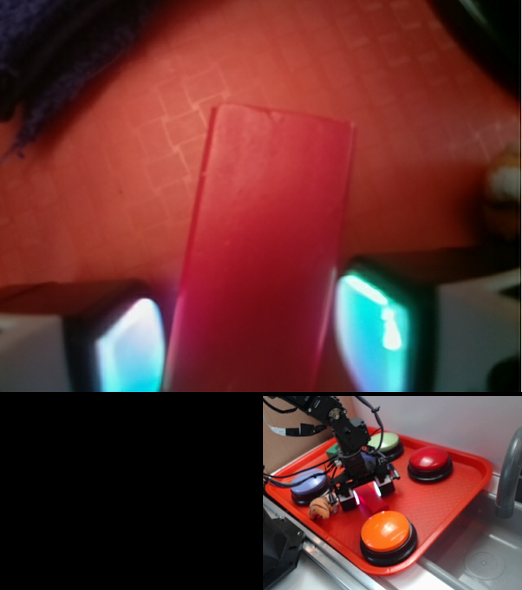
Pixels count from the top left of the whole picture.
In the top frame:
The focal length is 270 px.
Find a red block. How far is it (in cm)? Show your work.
Position in the image: (262, 253)
Edges: (188, 244), (335, 269)
Size in the image = √((335 - 188)² + (269 - 244)²) = 149 px
True size ≈ 2.8 cm
Depth = focal length · true size / size in the image = 270 · 2.8 / 149 = 5.1 cm
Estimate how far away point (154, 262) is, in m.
0.067
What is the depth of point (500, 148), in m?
0.063
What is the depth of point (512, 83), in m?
0.064
